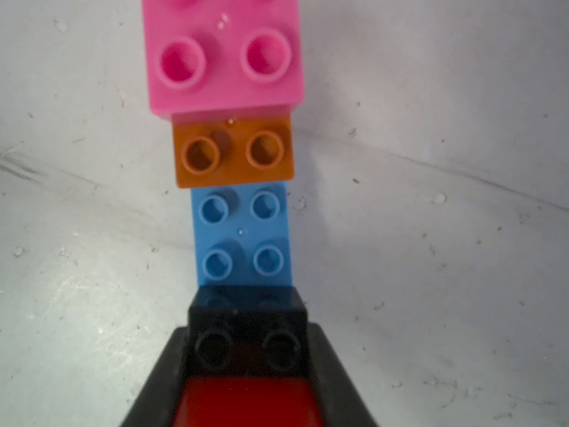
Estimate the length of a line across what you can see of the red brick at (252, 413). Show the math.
True size ≈ 3.0 cm
Edges: (176, 413), (319, 413)
Size in the image = 319 - 176 = 143 px
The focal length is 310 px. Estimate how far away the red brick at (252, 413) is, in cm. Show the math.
Depth = focal length × true size / size in the image = 310 × 3.0 / 143 = 6.5 cm
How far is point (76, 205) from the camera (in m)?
0.118
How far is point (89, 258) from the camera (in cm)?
11.8
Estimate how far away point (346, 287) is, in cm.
11.9
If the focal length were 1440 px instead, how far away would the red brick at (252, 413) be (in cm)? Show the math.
Depth = focal length × true size / size in the image = 1440 × 3.0 / 143 = 30.2 cm
